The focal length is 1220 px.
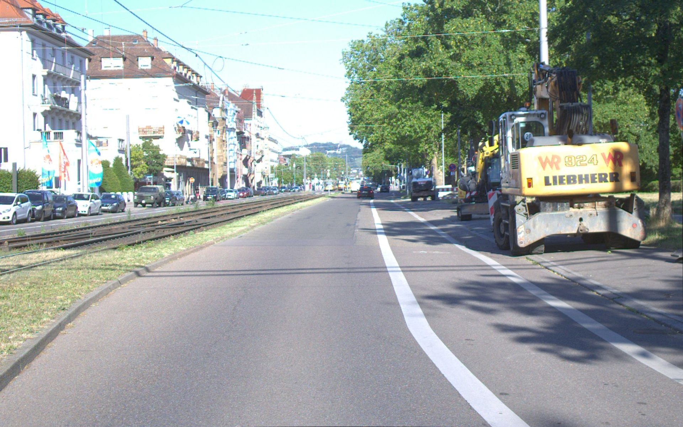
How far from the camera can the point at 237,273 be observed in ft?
73.0

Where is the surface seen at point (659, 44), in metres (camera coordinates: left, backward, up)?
(-8.19, -31.17, 4.19)

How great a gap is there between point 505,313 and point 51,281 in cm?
706

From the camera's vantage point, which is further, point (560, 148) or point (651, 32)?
point (651, 32)

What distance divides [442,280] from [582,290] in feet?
8.67

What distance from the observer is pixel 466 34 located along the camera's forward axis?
57657mm

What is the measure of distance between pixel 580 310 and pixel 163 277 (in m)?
8.09

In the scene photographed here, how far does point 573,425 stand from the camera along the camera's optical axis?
26.6 ft

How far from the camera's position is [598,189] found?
83.0ft

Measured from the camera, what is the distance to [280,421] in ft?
26.8

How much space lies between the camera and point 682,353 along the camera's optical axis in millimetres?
11919

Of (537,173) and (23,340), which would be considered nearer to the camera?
(23,340)

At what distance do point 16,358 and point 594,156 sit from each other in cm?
1717

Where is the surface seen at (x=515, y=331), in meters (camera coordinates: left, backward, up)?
(-1.96, -13.56, -1.35)

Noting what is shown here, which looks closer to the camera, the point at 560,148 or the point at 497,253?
the point at 560,148

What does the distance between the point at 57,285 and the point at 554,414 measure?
10961mm

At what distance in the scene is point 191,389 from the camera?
938 centimetres

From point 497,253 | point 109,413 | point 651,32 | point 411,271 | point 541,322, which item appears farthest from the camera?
point 651,32

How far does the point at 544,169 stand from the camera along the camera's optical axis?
2548cm

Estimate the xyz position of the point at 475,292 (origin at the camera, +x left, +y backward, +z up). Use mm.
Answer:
(-2048, -18298, -1244)

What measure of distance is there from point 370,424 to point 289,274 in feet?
45.2

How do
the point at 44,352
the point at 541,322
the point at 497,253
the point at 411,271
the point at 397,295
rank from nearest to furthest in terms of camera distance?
the point at 44,352, the point at 541,322, the point at 397,295, the point at 411,271, the point at 497,253

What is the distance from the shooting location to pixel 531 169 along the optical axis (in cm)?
2556
